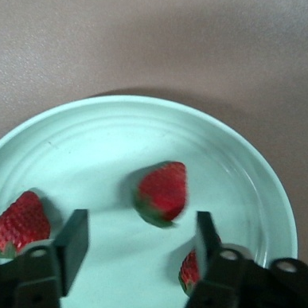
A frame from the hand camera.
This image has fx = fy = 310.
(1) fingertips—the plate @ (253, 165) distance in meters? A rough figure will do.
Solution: 0.07 m
